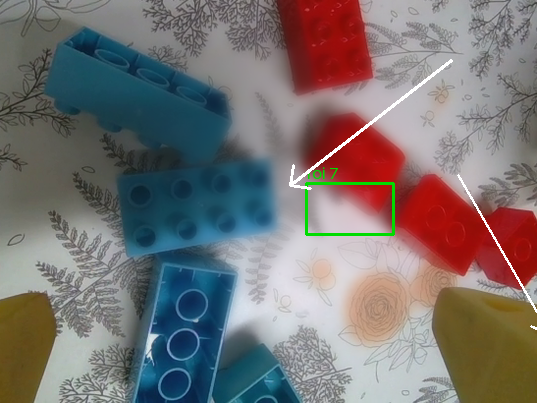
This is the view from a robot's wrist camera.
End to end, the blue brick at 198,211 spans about 2.5 inches.
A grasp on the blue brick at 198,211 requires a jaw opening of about 1.2 inches.
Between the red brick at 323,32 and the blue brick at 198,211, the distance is 3.8 inches.
